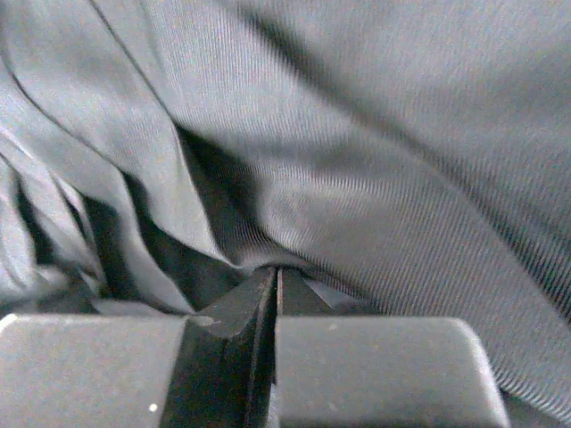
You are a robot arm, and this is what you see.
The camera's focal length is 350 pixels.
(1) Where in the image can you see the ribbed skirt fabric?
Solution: (401,178)
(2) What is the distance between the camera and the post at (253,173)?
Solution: Can't see any post.
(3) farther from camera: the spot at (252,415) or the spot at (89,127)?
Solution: The spot at (89,127).
